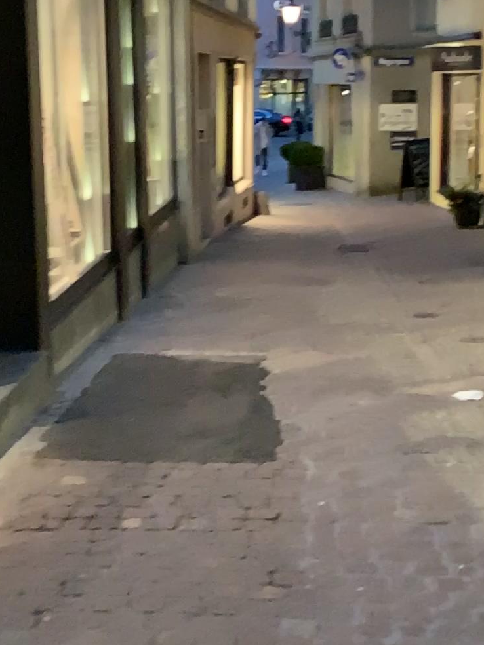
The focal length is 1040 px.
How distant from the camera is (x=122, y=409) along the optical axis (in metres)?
4.98

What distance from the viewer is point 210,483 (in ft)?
13.2

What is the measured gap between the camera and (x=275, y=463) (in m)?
4.28

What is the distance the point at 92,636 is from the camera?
2843mm

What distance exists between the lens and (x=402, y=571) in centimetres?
326

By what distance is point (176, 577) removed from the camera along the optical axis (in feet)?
10.5
